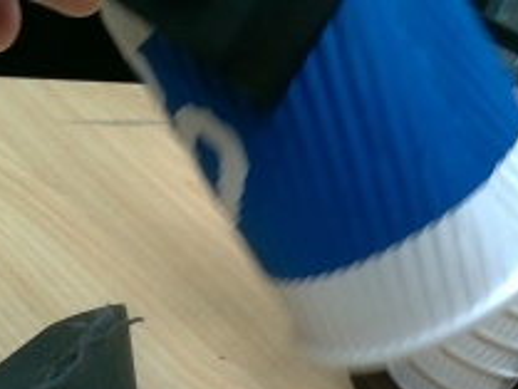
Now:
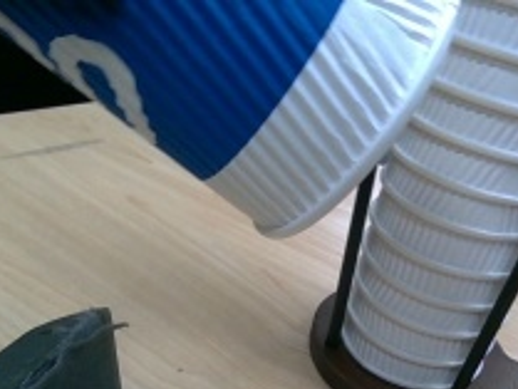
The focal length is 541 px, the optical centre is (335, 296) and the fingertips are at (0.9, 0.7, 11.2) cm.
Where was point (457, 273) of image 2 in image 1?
[513, 313]
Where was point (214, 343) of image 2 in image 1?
[256, 337]
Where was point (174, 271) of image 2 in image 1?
[224, 260]
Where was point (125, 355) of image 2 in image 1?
[168, 336]
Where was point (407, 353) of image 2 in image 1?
[446, 381]
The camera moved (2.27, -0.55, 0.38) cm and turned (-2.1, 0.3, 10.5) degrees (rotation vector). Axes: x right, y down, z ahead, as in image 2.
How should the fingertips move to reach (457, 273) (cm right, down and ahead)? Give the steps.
Match in image 1: (513, 313)
Lens distortion: small
Without the rotation = (513, 313) rotated by (2.1, -0.3, -10.5) degrees = (508, 261)
Shift in x = 508 − 457 = 51 px
Pixels from centre = 508 − 335 = 173 px
Depth = (focal length × move right − pixels from centre × move ahead) / shift = (541 × 2.27 − 173 × 0.38) / 51 = (1228.07 − 65.74) / 51 = 1162.33 / 51 = 22.8 cm
Right of the camera = (x − centre x) × depth / focal length = (457 − 335) × 22.8 / 541 = 5.1 cm
Down from the camera = (y − centre y) × depth / focal length = (273 − 296) × 22.8 / 541 = -1.0 cm
From the fingertips = (right, down, depth) − fingertips = (5.1, -1.0, 22.8) − (0.9, 0.7, 11.2) = (4.2, -1.7, 11.6) cm
Between the fingers? no
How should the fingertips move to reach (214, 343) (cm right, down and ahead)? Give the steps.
Match in image 1: (256, 337)
Lens distortion: small
Without the rotation = (256, 337) rotated by (2.1, -0.3, -10.5) degrees = (260, 331)
Shift in x = 260 − 214 = 46 px
Pixels from centre = 260 − 335 = -75 px
Depth = (focal length × move right − pixels from centre × move ahead) / shift = (541 × 2.27 − (-75) × 0.38) / 46 = (1228.07 − (-28.5)) / 46 = 1256.57 / 46 = 27.3 cm
Right of the camera = (x − centre x) × depth / focal length = (214 − 335) × 27.3 / 541 = -6.1 cm
Down from the camera = (y − centre y) × depth / focal length = (343 − 296) × 27.3 / 541 = 2.4 cm
From the fingertips = (right, down, depth) − fingertips = (-6.1, 2.4, 27.3) − (0.9, 0.7, 11.2) = (-7.0, 1.7, 16.1) cm
Between the fingers? no
